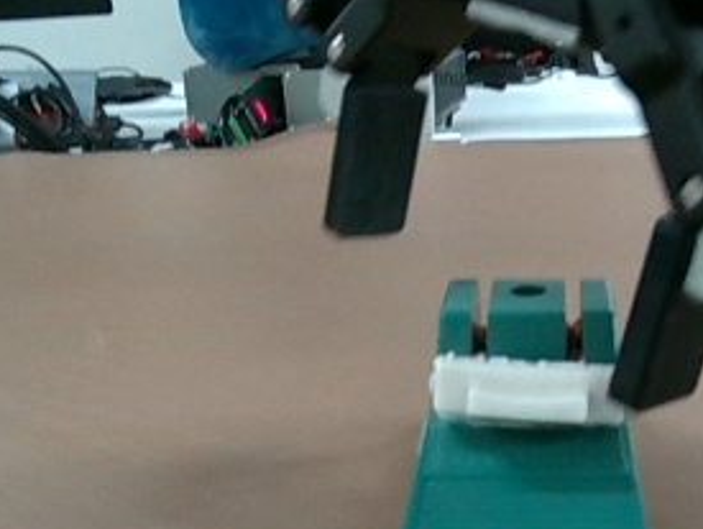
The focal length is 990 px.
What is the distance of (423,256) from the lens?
454mm

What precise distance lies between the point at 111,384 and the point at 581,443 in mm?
184

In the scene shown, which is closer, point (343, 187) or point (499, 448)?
point (499, 448)

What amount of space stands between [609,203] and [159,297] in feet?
0.83

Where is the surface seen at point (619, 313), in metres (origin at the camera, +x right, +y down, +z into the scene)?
(0.100, 0.018, 0.359)

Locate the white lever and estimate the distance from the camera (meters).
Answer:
(525, 389), 0.185 meters

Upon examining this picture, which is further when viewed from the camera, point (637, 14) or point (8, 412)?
point (8, 412)

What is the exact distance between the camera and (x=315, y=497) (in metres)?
0.24

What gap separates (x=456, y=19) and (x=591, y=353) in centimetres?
7.7

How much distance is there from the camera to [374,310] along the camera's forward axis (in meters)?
0.38

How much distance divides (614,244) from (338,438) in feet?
0.74

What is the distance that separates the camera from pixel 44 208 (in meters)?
0.62

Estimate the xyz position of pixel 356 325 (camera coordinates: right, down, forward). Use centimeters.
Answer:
(0.3, 2.3, 36.8)

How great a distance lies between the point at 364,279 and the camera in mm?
424

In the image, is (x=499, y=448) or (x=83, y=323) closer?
(x=499, y=448)

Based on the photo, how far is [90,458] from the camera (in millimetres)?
277

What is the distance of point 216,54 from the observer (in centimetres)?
95.9

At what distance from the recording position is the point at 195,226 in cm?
54.8
